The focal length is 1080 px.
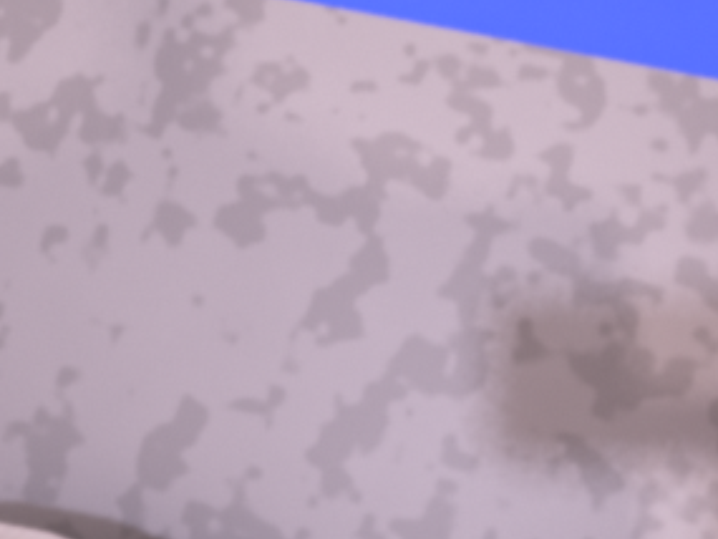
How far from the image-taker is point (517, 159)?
0.186 metres

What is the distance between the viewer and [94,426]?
7.66 inches

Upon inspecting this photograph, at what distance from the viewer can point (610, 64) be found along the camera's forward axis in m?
0.185

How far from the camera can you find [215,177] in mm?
197

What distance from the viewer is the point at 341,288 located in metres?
0.189

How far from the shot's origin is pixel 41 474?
0.640 ft

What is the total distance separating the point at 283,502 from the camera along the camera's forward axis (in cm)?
18.5

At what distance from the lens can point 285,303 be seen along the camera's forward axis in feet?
0.625
